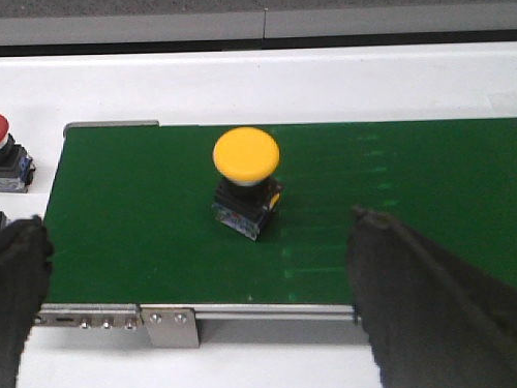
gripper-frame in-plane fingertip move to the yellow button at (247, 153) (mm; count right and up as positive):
[34, -48]
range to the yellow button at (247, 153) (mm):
308
